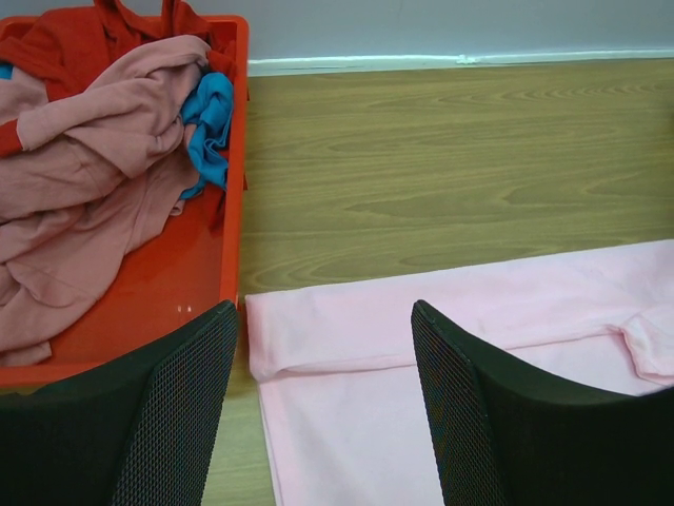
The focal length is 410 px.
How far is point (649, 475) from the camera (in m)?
0.04
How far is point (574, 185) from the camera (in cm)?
50.3
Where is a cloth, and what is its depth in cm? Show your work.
Location: (206, 110)
Opposite edges: (202, 190), (208, 74)
Size in pixels = sqrt((208 - 202)**2 + (190 - 74)**2) = 116 px
Real size ~ 11.9 cm
Depth = focal length * real size / size in pixels = 410 * 11.9 / 116 = 42.1 cm
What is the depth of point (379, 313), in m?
0.41
